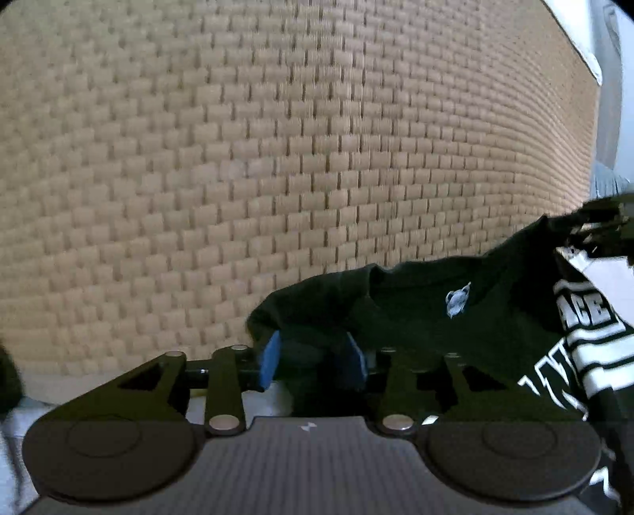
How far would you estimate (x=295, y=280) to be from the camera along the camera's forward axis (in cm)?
18.9

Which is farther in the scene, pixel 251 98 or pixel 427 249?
pixel 427 249

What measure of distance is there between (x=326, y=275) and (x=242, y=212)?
0.222ft

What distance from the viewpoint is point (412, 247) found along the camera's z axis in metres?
0.218

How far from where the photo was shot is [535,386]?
0.165m

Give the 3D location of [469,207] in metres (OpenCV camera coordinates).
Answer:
(0.130, -0.051, 0.230)

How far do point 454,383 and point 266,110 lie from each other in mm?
158

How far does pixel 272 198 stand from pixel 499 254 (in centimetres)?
21.9

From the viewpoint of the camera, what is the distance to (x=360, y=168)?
0.181 m

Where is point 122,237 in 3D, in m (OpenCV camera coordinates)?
(-0.112, -0.016, 0.140)

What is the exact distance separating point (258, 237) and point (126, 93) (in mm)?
118

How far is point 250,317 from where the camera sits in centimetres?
18.4

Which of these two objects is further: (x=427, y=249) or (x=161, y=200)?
(x=427, y=249)

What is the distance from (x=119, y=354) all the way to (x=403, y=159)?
23.6 cm

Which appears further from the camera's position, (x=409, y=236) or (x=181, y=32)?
(x=409, y=236)

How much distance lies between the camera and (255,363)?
0.096 m

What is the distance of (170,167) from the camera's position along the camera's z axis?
14.0cm

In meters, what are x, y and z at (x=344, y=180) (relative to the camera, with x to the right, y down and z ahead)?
(0.015, -0.054, 0.180)

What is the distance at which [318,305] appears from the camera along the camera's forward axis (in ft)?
0.612

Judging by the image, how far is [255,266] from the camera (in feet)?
0.580

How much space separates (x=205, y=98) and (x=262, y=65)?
0.037m
